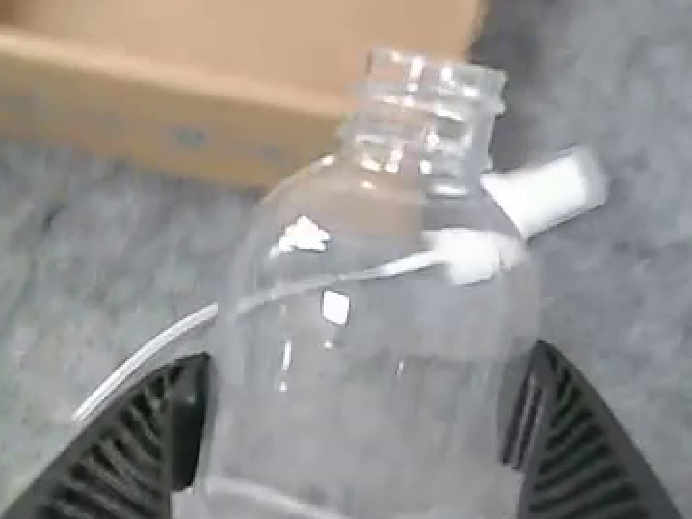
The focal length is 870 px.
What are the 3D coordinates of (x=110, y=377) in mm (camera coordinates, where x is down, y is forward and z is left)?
(32, 239, 63)

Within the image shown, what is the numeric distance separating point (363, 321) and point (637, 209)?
0.16 m

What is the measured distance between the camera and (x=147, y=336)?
9.69 inches

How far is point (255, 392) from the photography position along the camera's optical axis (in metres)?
0.12

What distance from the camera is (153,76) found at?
20.4 cm

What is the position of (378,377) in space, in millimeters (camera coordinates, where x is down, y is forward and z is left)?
(16, 121, -5)

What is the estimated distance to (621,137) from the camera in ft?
0.84

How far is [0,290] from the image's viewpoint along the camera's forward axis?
0.26 m

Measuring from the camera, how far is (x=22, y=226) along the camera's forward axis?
26.2 centimetres

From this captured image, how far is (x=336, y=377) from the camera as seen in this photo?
0.398ft

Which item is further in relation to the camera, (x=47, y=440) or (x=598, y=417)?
(x=47, y=440)

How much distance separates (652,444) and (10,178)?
7.88 inches

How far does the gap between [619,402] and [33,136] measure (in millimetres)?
184

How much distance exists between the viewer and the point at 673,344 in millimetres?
236

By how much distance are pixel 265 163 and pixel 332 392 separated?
0.12m

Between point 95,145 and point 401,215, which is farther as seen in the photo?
point 95,145

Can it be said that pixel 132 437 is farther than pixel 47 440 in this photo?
No

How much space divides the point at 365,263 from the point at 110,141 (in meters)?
0.15

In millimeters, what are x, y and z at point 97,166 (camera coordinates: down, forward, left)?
(-28, 268, 75)

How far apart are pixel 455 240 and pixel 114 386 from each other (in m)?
0.14

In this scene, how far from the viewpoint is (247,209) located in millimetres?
259
